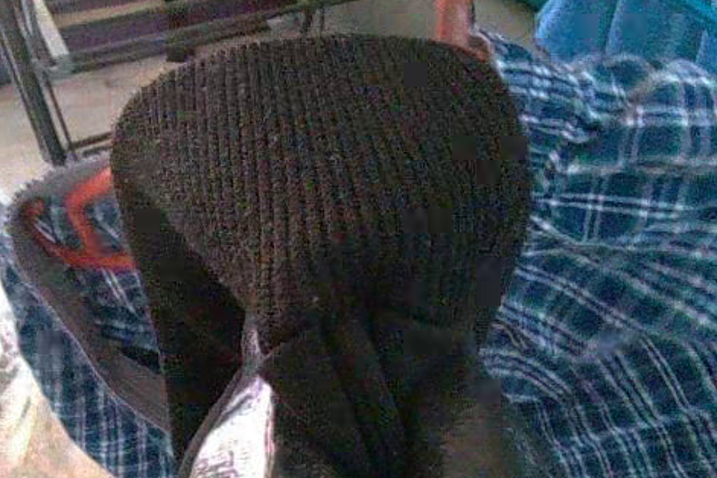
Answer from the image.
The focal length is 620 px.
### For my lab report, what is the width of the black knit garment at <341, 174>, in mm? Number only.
46

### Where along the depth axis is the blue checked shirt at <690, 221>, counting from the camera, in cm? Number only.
20.6

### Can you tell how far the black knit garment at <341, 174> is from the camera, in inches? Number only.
2.6

